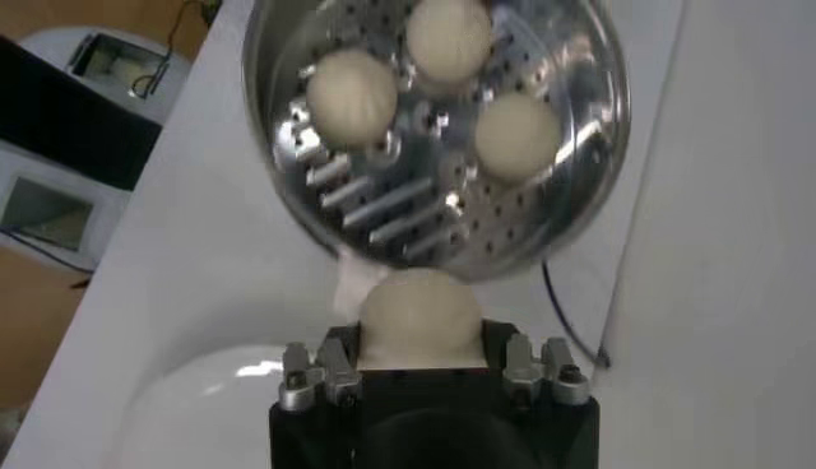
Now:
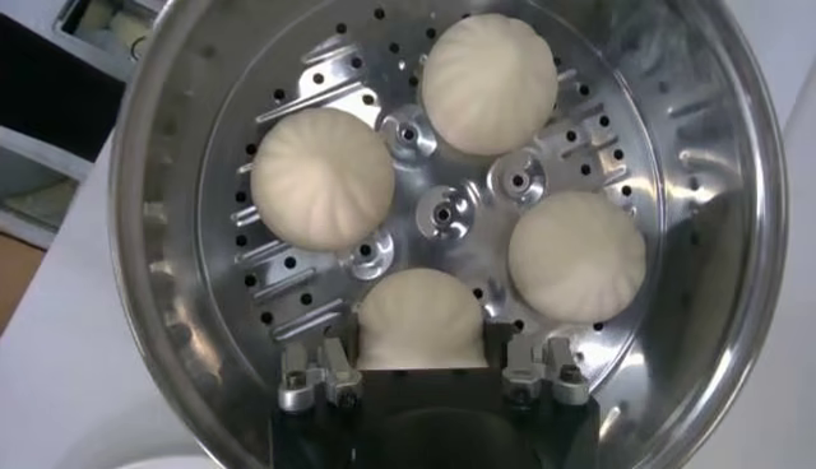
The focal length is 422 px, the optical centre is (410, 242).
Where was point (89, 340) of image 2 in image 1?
[161, 273]
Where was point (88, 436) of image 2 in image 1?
[165, 348]
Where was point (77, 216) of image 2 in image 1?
[146, 178]
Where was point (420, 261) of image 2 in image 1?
[417, 154]
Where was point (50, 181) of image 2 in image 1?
[61, 211]
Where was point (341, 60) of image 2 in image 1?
[352, 29]
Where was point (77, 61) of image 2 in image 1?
[95, 94]
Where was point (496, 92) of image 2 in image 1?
[454, 31]
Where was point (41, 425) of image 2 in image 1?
[128, 342]
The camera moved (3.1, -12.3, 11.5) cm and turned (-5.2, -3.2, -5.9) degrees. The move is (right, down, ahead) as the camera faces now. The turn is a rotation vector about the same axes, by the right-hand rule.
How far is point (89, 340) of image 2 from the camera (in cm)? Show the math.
Same point in image 1: (161, 273)
Lens distortion: small
Corrected for the turn = (161, 273) rotated by (5.2, 3.2, 5.9) degrees = (192, 211)
Disparity in y = 211 − 340 = -129 px
Pixels from centre = 211 − 242 = -31 px
Depth = (focal length × move down − pixels from centre × move ahead) / disparity = (422 × (-12.3) − (-31) × 11.5) / (-129) = (-5190.6 − (-356.5)) / (-129) = -4834.1 / (-129) = 37.5 cm
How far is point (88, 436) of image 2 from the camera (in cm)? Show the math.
Same point in image 1: (165, 348)
Lens distortion: small
Corrected for the turn = (165, 348) rotated by (5.2, 3.2, 5.9) degrees = (192, 282)
Disparity in y = 282 − 436 = -154 px
Pixels from centre = 282 − 242 = 40 px
Depth = (focal length × move down − pixels from centre × move ahead) / disparity = (422 × (-12.3) − 40 × 11.5) / (-154) = (-5190.6 − 460) / (-154) = -5650.6 / (-154) = 36.7 cm
